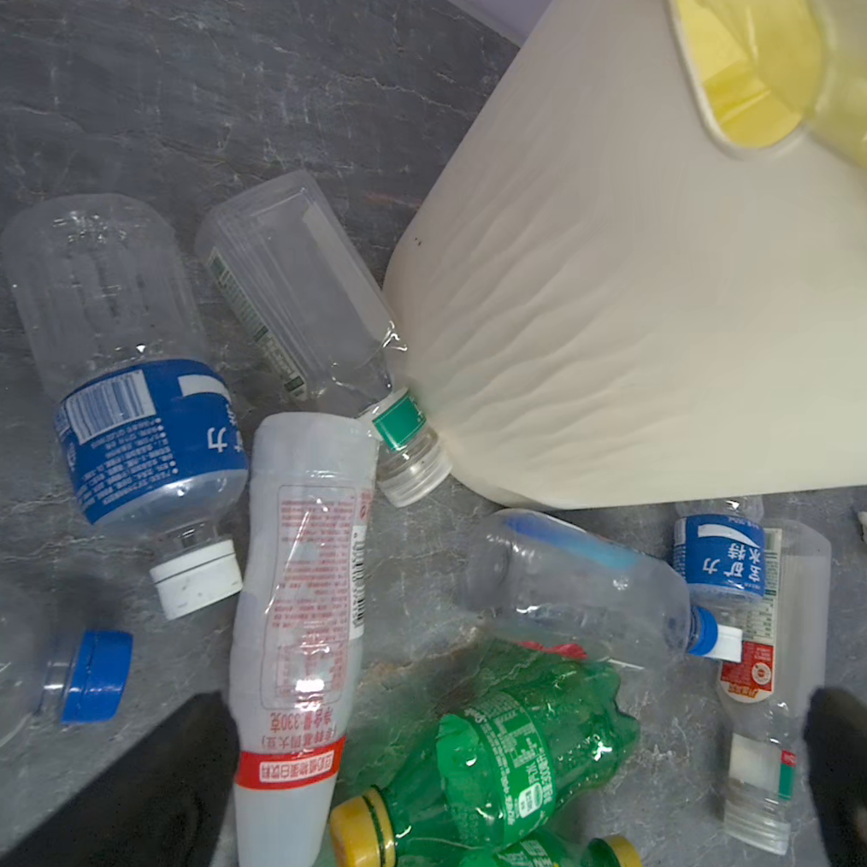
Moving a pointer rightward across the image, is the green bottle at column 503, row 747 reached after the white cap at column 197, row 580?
yes

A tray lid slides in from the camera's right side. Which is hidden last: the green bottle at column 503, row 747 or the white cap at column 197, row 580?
the white cap

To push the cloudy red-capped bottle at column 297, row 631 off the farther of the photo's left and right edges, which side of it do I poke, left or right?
left

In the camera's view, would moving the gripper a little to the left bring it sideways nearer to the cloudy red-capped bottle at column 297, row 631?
yes

